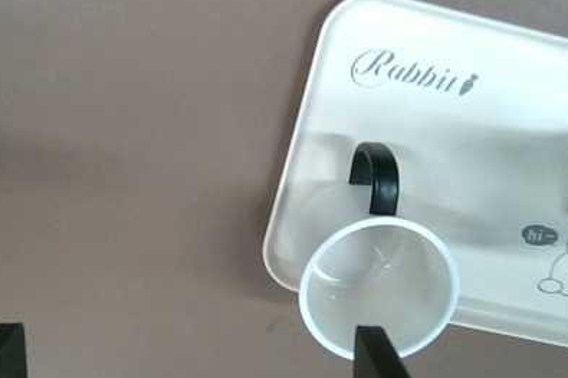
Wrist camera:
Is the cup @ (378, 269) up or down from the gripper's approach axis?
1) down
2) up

1

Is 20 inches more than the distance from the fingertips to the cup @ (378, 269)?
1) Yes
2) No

1

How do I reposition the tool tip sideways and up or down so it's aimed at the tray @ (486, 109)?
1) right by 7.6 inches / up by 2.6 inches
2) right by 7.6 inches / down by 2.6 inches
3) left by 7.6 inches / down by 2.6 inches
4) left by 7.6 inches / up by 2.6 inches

1

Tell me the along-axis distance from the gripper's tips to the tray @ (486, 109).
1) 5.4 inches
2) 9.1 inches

2

